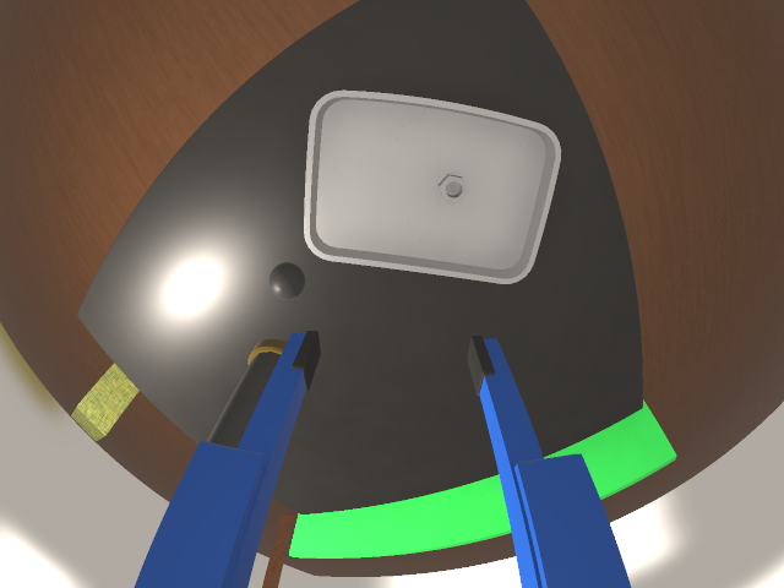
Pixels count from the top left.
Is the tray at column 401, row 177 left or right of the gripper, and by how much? right: 0.003 m
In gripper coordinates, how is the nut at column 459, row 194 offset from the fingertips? right: 0.061 m, up: 0.032 m, forward: 0.207 m
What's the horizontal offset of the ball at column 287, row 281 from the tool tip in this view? left: 0.118 m
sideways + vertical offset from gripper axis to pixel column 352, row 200 left: 0.048 m, up: 0.022 m
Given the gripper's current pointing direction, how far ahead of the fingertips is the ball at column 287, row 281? 0.187 m
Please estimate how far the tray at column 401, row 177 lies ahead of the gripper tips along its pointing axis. 0.218 m
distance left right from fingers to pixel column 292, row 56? left: 0.108 m
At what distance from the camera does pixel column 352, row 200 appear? 0.318 m
